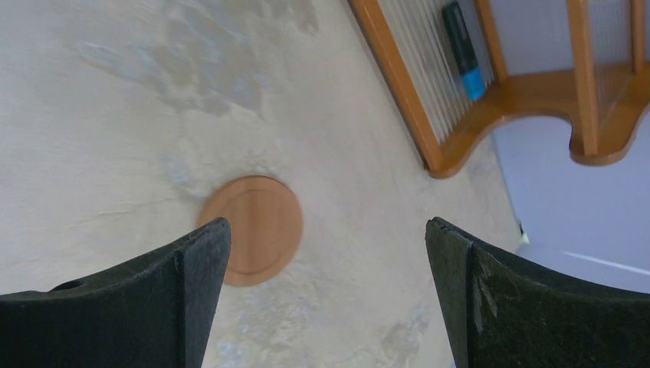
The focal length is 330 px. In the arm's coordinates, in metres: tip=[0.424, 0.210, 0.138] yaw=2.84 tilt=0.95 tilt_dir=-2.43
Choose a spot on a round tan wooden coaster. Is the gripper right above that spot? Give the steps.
Round tan wooden coaster: at (258, 205)
Going straight down, the gripper lands at: (229, 191)
Error right in the picture ≈ 0.024 m
Error up in the picture ≈ -0.013 m
Picture right, in the arm's axes = (cos(yaw), sin(yaw)) = (cos(2.84), sin(2.84)) = (-0.955, 0.297)
Picture up, in the arm's axes = (-sin(yaw), cos(yaw)) = (-0.297, -0.955)
Move = error right × picture right + error up × picture up = 0.024 × (-0.955, 0.297) + (-0.013) × (-0.297, -0.955) = (-0.019, 0.020) m
Goal = tip + move = (0.424, 0.210) + (-0.019, 0.020) = (0.405, 0.230) m
Length of the move = √((-0.019)² + 0.020²) = 0.028 m
Lined up (within 0.02 m)? 0.028 ≥ 0.02, so no
